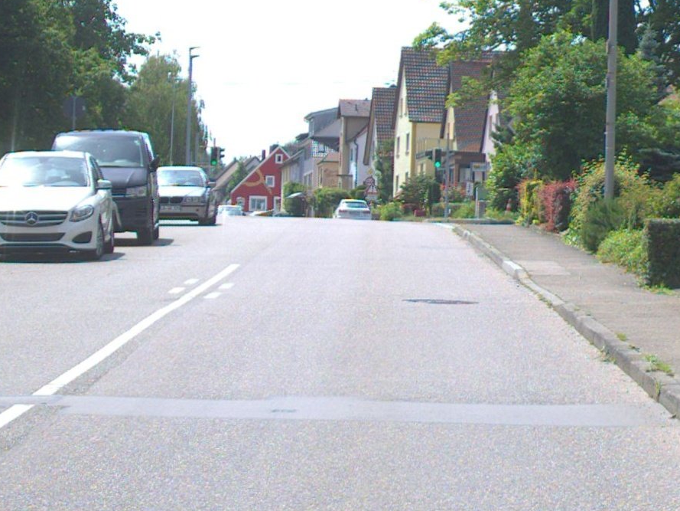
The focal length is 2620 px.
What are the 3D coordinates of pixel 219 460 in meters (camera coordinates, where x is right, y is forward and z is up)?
(-0.59, 12.95, -1.00)

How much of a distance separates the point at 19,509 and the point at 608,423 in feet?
16.5

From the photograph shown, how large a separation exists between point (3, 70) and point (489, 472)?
62.9m

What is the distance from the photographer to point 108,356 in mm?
19353

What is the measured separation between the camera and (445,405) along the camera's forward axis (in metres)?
16.2

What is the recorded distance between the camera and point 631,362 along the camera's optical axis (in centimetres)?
1930

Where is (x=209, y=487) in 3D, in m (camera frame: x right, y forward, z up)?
(-0.60, 12.01, -1.05)

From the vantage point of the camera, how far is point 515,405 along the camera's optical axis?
16278 mm

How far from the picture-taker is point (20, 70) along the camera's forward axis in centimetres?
7555

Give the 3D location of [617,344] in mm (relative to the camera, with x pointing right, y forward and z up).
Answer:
(2255, 21233, -714)

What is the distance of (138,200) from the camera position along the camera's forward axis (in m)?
44.1

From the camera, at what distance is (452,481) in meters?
12.3

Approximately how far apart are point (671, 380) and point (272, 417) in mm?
3149

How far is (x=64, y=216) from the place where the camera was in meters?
37.2

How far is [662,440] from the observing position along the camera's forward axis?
14.4 meters
